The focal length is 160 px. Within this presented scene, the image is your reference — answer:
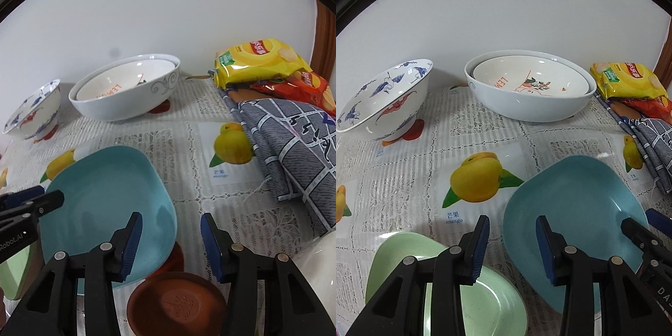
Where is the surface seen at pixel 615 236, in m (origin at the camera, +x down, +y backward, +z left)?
(0.071, -0.127, -0.119)

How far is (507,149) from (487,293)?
0.501ft

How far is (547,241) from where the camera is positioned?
0.082m

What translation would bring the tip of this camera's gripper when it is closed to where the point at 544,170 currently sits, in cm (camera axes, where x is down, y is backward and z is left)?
(-4.3, -1.6, -3.0)

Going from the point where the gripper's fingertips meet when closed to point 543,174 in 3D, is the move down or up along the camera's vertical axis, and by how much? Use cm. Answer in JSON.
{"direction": "up", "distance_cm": 3.8}

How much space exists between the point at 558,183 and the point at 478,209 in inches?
3.31

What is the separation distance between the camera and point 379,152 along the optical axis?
194 mm

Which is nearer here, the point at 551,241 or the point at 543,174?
the point at 551,241

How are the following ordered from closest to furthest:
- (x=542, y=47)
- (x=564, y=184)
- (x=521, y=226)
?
(x=521, y=226), (x=564, y=184), (x=542, y=47)

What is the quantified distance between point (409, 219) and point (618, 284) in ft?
0.598

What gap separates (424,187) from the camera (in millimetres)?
162

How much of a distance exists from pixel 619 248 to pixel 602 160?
118mm

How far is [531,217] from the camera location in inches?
5.46

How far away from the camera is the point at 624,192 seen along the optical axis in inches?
5.28

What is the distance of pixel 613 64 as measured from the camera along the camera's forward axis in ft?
0.770

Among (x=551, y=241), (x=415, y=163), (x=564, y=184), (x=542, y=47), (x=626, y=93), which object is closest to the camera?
(x=551, y=241)

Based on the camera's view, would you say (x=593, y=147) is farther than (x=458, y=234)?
Yes

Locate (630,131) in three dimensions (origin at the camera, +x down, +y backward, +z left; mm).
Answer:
(-71, -215, -225)

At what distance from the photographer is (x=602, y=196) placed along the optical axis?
15.0cm

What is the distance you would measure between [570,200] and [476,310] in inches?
5.45

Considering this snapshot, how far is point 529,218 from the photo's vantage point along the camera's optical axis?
138 millimetres

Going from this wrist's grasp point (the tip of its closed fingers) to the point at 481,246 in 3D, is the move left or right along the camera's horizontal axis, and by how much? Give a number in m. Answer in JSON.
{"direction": "left", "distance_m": 0.020}

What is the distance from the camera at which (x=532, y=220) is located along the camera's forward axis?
13.8 cm

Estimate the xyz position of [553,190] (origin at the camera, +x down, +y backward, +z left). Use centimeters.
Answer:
(2.1, -15.3, -5.0)

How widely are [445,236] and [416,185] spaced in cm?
7.0

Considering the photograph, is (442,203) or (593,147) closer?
(442,203)

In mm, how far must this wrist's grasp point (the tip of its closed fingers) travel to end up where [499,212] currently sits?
26
